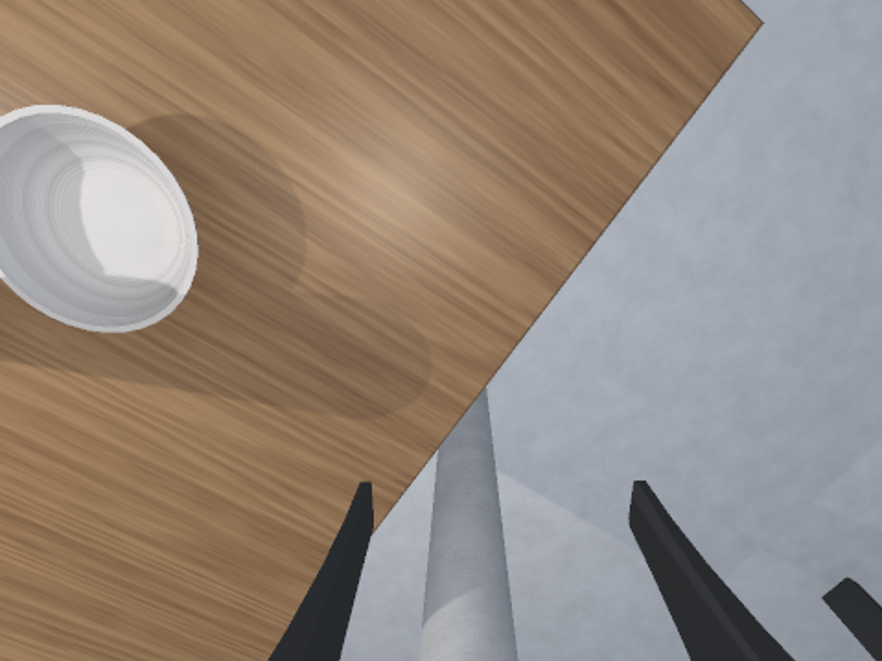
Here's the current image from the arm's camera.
What depth does the camera see the bowl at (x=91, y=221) at? No need to be exact. Use a full sentence. -> The distance between the lens and the bowl is 0.21 m.
the move, not forward, that aims the claw at the bowl? No need to be exact. Use a full sentence. -> Aligning the claw with the bowl in the gripper's own frame takes 0.19 m left and 0.06 m up.
What two moves in the plane at right angles to the fingers would put the TCP in line with point (x=566, y=43)? No need to be exact. Use a full sentence. -> To aim the arm at point (x=566, y=43), jog it 0.04 m right and 0.14 m up.
Right or left: which way to slide the gripper toward point (x=96, y=470)? Use a full sentence. -> Measured against the claw, point (x=96, y=470) lies left.
Estimate the distance from the camera to point (x=96, y=470). No need to be exact. Use a full sentence. -> Point (x=96, y=470) lies at roughly 0.26 m from the camera.
In the hand cam, gripper up or down to aim squarely at point (x=409, y=240)? Use a full sentence. -> In this camera frame, the fingers aim at point (x=409, y=240) once they move up.
how far forward along the tool axis is point (x=566, y=43) relative to the finger tips
No need to be exact. Use a full sentence. -> Counting only the direction the gripper points, point (x=566, y=43) is ahead of the jaw tips by 0.13 m.
